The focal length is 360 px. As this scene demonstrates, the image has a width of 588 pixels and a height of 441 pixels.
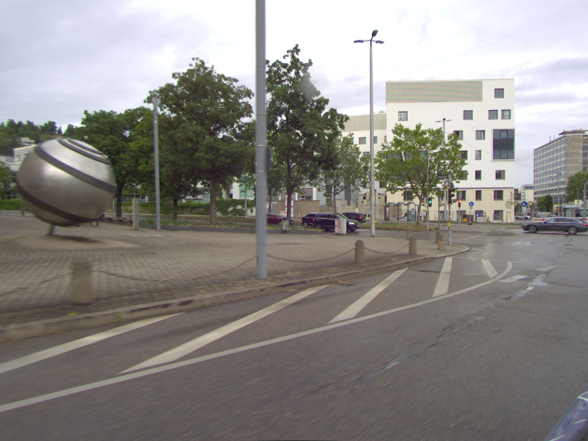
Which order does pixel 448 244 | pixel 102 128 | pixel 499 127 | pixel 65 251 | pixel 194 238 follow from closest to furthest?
pixel 65 251, pixel 194 238, pixel 448 244, pixel 102 128, pixel 499 127

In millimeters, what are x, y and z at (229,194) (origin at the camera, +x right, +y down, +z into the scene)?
(-13273, -5079, 75361)

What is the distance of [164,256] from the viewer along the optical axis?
420 inches

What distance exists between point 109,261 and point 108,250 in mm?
2575

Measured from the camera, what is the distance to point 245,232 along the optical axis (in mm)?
22429

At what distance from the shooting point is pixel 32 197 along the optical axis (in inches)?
460

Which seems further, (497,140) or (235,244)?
(497,140)

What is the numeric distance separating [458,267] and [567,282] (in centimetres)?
293

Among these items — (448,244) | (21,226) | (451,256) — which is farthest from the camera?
(21,226)

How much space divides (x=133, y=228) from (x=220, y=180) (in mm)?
10931

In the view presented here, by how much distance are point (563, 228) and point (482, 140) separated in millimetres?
41799

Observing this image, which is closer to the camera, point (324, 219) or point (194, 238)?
point (194, 238)

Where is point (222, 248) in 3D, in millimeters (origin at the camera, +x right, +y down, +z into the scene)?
(-2588, 985, 13256)

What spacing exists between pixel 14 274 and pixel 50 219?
215 inches

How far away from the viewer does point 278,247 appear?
14.2 m

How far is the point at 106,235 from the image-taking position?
54.6ft

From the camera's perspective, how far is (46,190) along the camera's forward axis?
11.7 metres

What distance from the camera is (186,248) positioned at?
12.7m

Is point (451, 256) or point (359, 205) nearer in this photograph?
point (451, 256)

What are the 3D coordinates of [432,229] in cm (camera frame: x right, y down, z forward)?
(1278, 80, 3359)

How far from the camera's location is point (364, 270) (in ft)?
32.1

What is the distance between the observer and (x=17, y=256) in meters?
10.1

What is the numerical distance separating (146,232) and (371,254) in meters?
12.6
